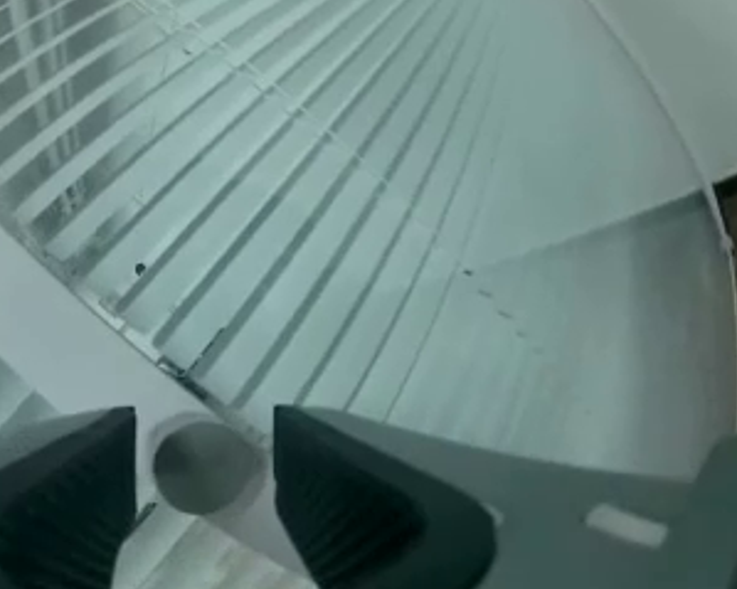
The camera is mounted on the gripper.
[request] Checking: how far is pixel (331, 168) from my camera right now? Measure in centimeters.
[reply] 18.3 cm
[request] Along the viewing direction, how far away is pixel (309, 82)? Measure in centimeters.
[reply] 18.6 cm
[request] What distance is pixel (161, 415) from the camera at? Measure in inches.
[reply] 3.8 in
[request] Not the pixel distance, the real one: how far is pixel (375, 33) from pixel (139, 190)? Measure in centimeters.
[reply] 21.0 cm
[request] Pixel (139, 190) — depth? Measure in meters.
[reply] 0.121 m
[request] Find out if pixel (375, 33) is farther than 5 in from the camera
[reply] yes
